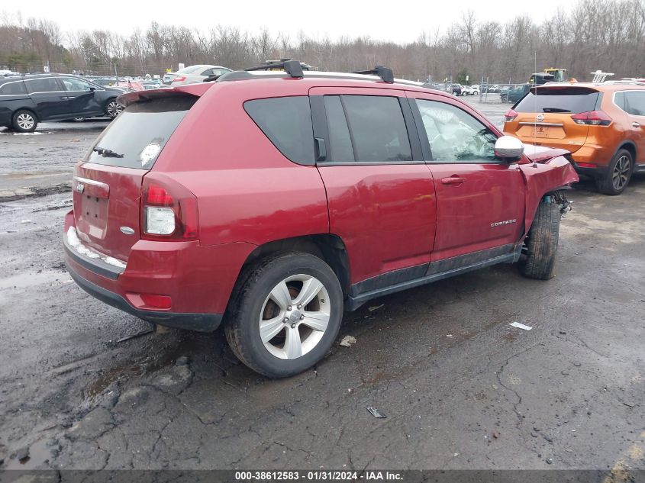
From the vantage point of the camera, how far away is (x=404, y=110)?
3.70 m

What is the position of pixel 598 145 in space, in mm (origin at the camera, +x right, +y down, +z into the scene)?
(4375, -1523, 7762)

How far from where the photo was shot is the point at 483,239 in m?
4.16

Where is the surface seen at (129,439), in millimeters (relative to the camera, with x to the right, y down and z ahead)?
(-1015, 1043, 2576)

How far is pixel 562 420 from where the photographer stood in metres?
2.78

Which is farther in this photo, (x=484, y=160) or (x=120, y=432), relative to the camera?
(x=484, y=160)

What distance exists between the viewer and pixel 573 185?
366 inches

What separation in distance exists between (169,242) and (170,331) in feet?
4.57

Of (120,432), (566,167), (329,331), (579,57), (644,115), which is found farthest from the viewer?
(579,57)

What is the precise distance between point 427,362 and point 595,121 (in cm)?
628

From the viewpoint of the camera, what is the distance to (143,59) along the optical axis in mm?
57938

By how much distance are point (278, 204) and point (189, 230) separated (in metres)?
0.55

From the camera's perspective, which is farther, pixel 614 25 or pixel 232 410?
pixel 614 25

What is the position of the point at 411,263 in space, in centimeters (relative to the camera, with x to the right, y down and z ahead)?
(67, 17, 369)

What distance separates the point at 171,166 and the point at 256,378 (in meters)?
1.44

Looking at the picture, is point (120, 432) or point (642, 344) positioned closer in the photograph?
point (120, 432)

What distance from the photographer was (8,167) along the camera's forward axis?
1034cm

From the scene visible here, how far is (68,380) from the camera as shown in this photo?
3.09m

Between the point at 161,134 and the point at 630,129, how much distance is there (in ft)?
26.2

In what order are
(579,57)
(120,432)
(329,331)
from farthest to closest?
(579,57) → (329,331) → (120,432)

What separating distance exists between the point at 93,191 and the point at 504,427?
9.19ft

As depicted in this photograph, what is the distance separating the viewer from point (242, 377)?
3176 mm

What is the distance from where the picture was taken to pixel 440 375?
3211 millimetres
